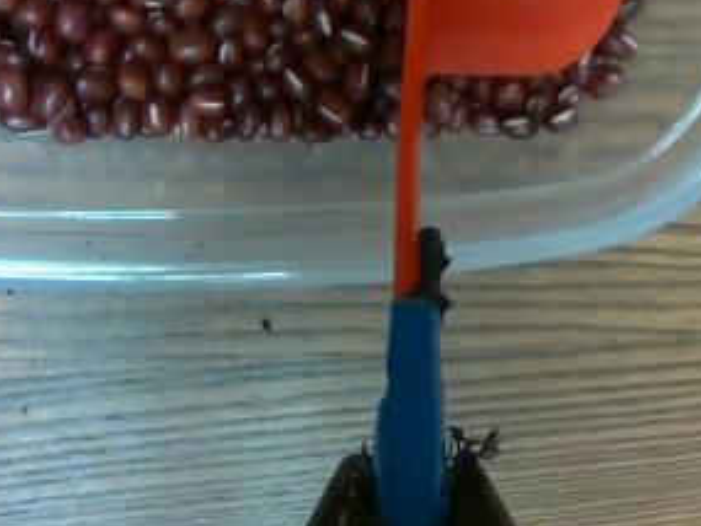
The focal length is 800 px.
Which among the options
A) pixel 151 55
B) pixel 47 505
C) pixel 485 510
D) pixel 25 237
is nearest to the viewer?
pixel 485 510

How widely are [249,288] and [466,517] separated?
13.1 centimetres

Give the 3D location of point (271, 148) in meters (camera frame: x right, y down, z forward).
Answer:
(-0.018, -0.027, 0.189)

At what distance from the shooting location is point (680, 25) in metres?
0.186

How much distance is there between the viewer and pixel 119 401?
21.0 centimetres

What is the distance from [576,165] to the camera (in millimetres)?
189

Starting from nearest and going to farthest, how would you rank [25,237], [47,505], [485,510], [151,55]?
[485,510] → [151,55] → [25,237] → [47,505]

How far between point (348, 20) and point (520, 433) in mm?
127

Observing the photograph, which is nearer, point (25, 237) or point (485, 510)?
point (485, 510)

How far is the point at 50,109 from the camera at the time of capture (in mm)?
166

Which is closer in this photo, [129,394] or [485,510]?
[485,510]

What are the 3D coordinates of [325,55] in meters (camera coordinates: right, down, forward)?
(-0.005, -0.043, 0.164)

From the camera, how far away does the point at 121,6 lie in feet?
0.528

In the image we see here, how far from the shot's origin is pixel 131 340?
204 millimetres

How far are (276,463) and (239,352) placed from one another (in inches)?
1.37

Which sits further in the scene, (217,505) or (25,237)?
(217,505)

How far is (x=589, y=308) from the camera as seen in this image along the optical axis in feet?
0.700

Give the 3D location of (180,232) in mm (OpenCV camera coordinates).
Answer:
(-40, -8, 194)

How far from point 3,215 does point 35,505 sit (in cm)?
7.9

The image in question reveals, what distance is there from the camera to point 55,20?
0.526ft

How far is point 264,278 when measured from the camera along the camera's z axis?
0.201m

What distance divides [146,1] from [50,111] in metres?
0.030

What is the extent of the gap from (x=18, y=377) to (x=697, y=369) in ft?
0.595
